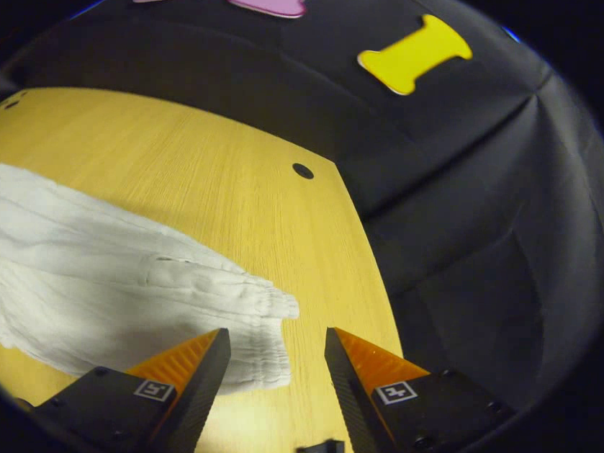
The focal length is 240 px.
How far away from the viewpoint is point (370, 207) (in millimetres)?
729

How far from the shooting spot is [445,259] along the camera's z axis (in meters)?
0.592

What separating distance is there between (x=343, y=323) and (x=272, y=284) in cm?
11.3

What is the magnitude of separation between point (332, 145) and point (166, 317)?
1.891 feet

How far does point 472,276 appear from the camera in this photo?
525mm

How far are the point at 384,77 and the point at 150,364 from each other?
59.6 cm

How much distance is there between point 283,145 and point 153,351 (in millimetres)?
531

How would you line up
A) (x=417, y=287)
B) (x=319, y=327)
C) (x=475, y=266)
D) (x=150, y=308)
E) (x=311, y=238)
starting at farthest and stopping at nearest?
1. (x=417, y=287)
2. (x=475, y=266)
3. (x=311, y=238)
4. (x=319, y=327)
5. (x=150, y=308)

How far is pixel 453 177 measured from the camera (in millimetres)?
575

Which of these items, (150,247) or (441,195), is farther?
(441,195)

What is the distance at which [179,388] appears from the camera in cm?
6.3

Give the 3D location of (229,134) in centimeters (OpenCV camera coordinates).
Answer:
(-14.8, -22.3, 43.4)

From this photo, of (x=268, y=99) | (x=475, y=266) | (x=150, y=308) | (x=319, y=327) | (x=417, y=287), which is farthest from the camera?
(x=417, y=287)

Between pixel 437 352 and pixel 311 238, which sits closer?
pixel 311 238

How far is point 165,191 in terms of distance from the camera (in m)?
0.255

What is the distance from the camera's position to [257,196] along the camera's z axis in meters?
0.354

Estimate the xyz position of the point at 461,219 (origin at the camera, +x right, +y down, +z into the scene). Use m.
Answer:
(0.478, -0.029, 0.566)

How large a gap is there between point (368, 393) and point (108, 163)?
375 mm

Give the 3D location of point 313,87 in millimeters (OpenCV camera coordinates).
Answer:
(33, -337, 411)

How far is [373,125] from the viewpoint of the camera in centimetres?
51.8

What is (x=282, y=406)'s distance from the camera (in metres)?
0.156

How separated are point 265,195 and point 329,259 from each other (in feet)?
0.506

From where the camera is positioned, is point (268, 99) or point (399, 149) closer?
point (268, 99)
